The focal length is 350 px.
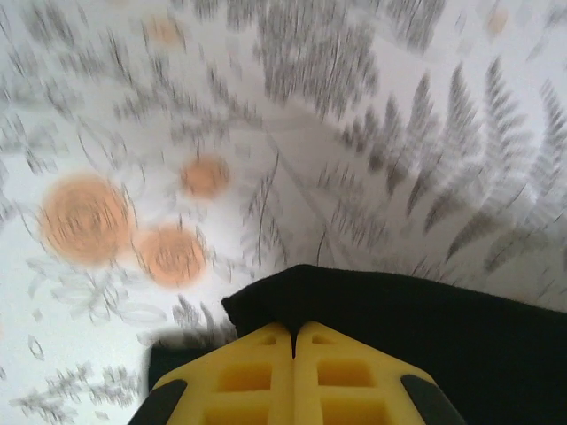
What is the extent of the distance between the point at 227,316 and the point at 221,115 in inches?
3.66

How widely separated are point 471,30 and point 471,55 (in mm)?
12

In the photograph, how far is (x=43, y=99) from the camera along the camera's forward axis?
0.150m

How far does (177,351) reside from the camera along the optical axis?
159mm

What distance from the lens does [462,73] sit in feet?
0.553

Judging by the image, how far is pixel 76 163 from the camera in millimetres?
152

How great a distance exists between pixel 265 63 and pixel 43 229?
0.124m

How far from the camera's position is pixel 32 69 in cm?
14.9

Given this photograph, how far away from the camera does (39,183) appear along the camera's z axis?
15.1 centimetres

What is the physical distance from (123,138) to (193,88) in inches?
1.52

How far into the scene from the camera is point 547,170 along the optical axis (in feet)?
0.574

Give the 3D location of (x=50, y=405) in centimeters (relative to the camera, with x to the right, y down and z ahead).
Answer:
(-10.7, 8.7, 15.4)

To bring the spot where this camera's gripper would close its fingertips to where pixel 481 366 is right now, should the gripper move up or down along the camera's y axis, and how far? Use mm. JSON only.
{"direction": "down", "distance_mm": 41}

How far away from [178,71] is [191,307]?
108 mm

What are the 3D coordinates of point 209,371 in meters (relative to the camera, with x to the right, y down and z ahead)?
(-0.015, 0.031, 0.067)

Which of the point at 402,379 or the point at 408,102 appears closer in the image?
the point at 402,379

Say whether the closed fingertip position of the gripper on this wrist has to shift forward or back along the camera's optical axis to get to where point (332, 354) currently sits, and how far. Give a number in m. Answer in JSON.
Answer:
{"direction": "back", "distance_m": 0.022}

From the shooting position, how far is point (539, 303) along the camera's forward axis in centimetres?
17.7

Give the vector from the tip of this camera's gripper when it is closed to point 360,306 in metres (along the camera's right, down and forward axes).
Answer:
(0.031, 0.008, 0.061)

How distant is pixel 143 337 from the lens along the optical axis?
0.157 meters

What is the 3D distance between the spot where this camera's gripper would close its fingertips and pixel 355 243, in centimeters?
8.1

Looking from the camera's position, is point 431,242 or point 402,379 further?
point 431,242

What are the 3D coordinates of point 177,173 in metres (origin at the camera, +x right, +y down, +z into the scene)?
(-0.049, -0.018, 0.157)

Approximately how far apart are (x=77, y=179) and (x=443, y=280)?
0.179 metres
